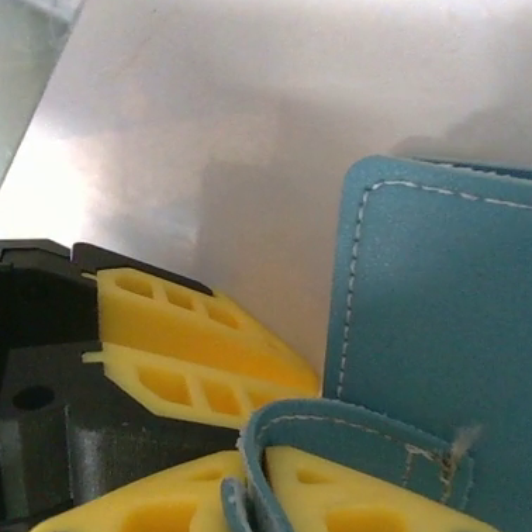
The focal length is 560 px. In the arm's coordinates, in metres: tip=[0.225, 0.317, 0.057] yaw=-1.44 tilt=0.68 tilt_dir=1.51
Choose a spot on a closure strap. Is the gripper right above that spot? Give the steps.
Closure strap: at (372, 441)
Where the gripper would land: (297, 443)
Error right in the image ≈ 0.010 m
Error up in the image ≈ 0.000 m
Image right, in the arm's axes = (cos(yaw), sin(yaw)) = (cos(-1.44), sin(-1.44)) = (0.130, -0.991)
Image up, in the arm's axes = (-sin(yaw), cos(yaw)) = (0.991, 0.130)
Move = error right × image right + error up × image up = 0.010 × (0.130, -0.991) + 0.000 × (0.991, 0.130) = (0.001, -0.010) m
New position = tip + move = (0.225, 0.317) + (0.001, -0.010) = (0.226, 0.307) m
Distance to move = √(0.001² + (-0.010)²) = 0.010 m
Lined up (within 0.02 m)? 0.010 < 0.02, so yes
